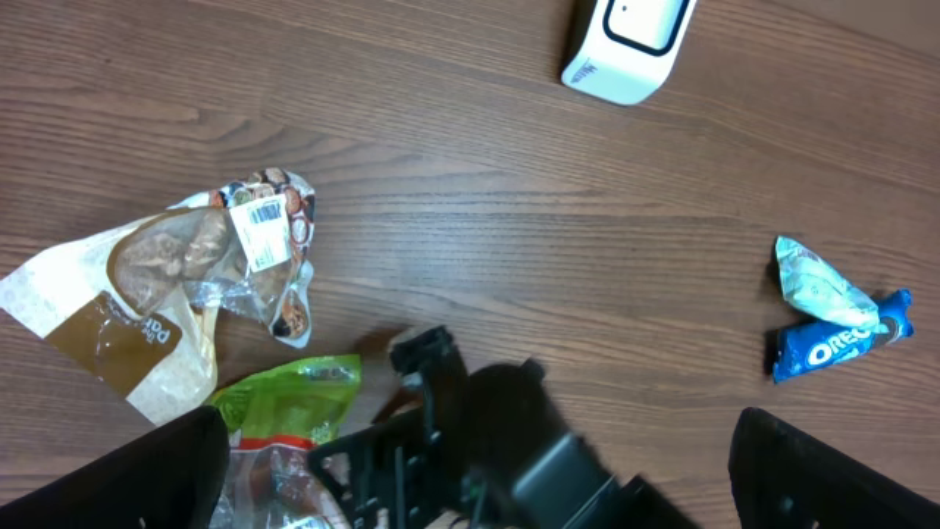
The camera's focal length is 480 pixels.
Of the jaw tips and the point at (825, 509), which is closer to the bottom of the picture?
the point at (825, 509)
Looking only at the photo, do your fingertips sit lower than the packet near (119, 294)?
yes
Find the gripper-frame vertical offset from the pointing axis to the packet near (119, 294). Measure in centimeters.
down 9.2 cm
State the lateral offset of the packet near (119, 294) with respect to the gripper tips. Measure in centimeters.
left 24.8 cm
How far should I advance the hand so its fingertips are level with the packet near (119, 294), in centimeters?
21.9 cm
